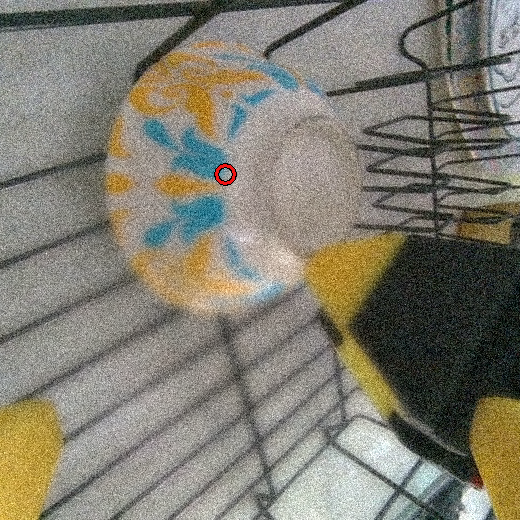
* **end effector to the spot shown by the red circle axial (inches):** 2.8
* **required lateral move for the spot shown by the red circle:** left
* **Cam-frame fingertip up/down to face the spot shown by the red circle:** up
